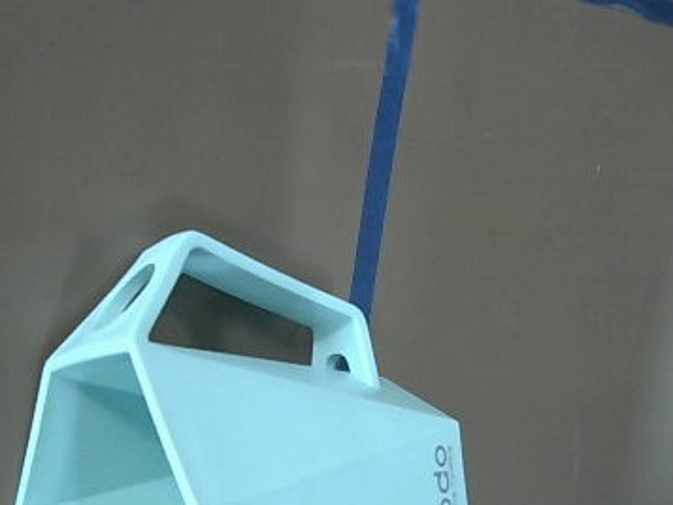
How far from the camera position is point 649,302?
395 mm

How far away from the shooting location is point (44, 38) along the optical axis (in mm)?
210

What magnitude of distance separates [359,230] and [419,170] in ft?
0.10

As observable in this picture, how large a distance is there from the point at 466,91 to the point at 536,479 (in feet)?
0.57

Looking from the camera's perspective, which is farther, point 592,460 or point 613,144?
point 592,460

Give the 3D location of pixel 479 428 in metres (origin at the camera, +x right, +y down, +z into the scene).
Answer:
(0.056, 0.070, 0.342)

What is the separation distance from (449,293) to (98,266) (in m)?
0.13

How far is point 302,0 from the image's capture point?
0.827 ft

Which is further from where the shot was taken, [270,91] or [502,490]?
[502,490]

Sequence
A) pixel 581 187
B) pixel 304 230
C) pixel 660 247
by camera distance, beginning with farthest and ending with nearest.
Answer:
pixel 660 247 > pixel 581 187 > pixel 304 230

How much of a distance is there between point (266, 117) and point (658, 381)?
25.8 cm

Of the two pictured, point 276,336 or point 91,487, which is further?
point 276,336

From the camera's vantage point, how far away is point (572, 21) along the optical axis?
32.2 centimetres

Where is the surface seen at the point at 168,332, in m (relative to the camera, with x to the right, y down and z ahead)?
(-0.048, 0.023, 0.247)

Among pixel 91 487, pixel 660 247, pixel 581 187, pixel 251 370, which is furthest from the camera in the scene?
pixel 660 247

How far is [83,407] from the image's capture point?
0.23m

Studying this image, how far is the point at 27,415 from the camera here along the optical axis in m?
0.23

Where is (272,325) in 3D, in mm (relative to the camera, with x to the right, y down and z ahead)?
(-20, 22, 269)

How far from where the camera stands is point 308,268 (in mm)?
274

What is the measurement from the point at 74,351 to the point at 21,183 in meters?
0.04

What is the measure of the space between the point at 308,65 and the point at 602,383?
8.37 inches

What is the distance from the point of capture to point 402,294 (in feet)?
0.99

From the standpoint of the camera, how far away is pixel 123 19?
22.1cm
